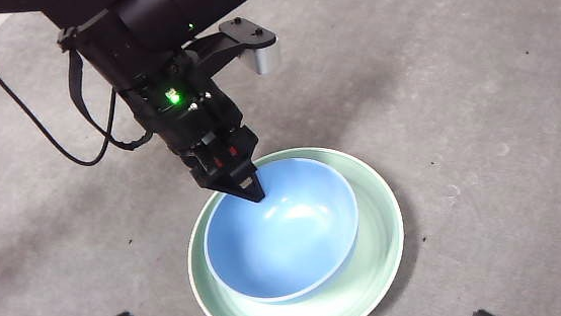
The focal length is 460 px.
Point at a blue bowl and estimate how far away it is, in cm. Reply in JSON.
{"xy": [272, 248], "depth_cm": 43.0}
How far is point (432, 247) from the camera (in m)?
0.404
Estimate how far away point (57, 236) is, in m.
0.510
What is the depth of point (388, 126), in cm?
47.7
